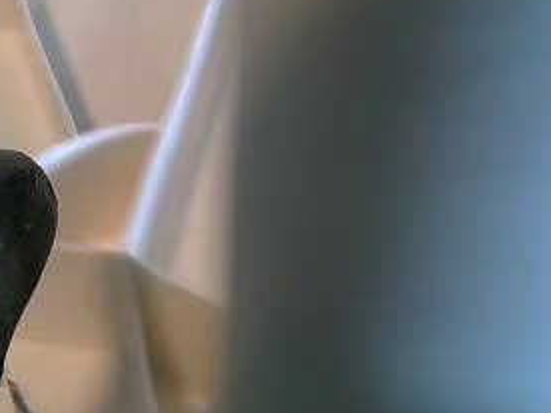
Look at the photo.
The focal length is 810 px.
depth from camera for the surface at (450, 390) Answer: About 6.4 centimetres.
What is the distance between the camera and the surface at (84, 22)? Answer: About 18.6 centimetres.
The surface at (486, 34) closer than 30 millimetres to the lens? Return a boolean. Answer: False
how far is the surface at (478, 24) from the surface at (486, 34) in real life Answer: About 0.1 centimetres.
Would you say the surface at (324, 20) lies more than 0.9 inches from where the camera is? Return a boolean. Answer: True
